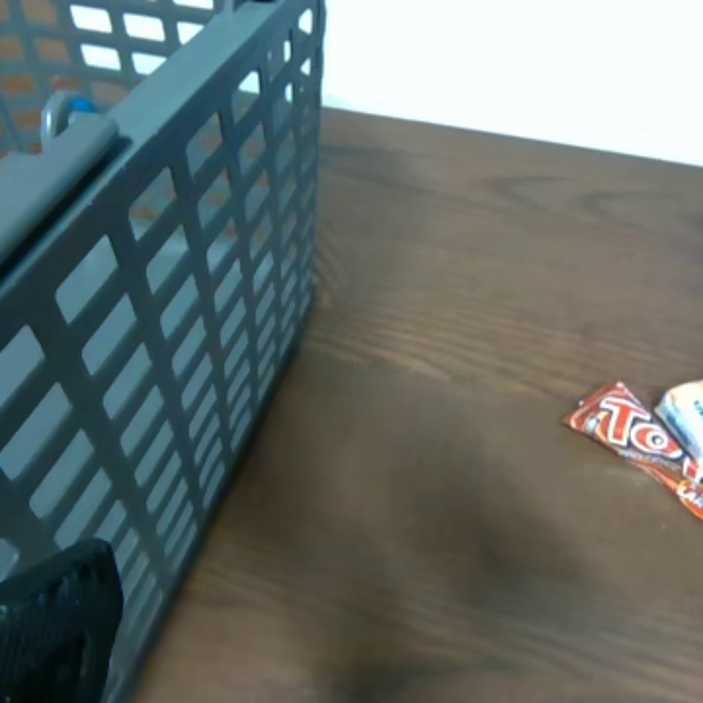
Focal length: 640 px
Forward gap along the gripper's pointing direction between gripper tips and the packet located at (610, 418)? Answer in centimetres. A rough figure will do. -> 28
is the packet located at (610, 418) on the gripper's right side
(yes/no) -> Yes
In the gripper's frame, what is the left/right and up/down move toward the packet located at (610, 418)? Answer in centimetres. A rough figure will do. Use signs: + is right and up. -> 13, -15
